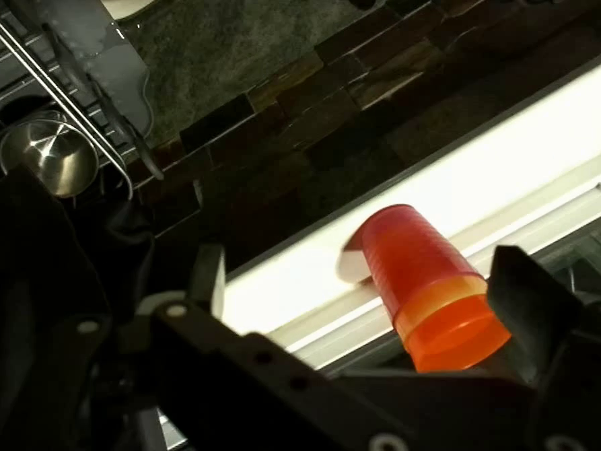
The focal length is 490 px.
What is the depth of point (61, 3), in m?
0.467
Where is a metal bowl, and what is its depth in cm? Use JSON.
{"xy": [44, 145], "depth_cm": 50.5}
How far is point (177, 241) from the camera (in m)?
0.515
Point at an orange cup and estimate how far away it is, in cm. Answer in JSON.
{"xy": [447, 325], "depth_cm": 32.4}
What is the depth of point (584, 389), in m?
0.082
